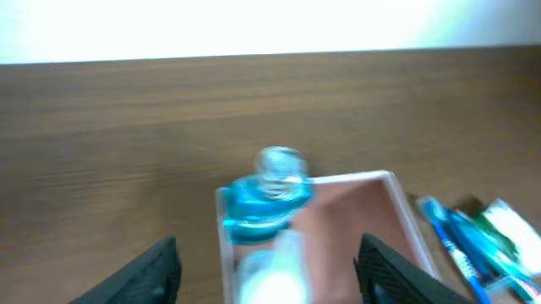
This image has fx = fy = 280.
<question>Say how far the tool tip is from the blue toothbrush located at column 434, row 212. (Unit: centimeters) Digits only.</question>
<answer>37.1</answer>
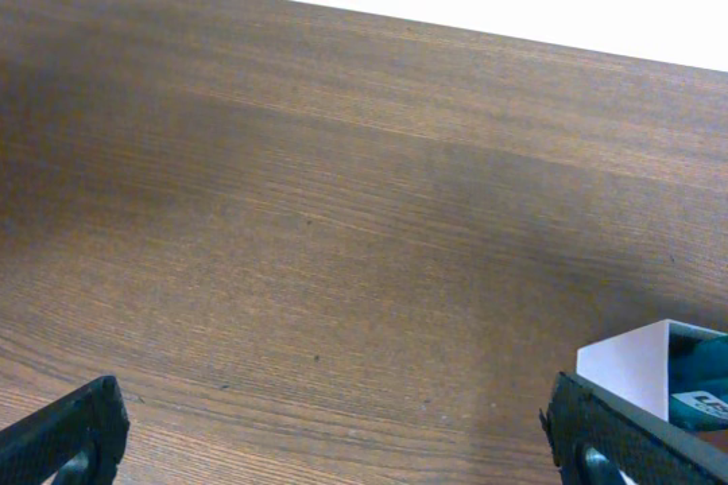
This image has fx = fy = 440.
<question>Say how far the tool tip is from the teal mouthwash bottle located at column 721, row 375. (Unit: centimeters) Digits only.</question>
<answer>21.9</answer>
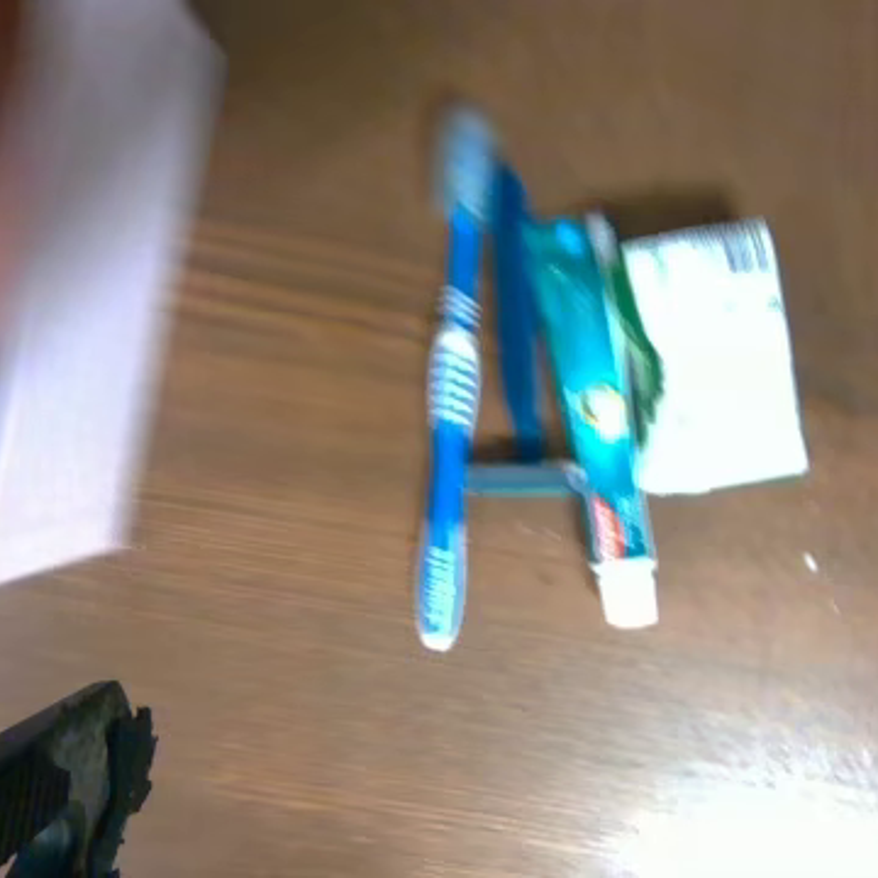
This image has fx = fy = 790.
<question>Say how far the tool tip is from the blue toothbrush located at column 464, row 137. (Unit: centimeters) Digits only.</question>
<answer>24.2</answer>
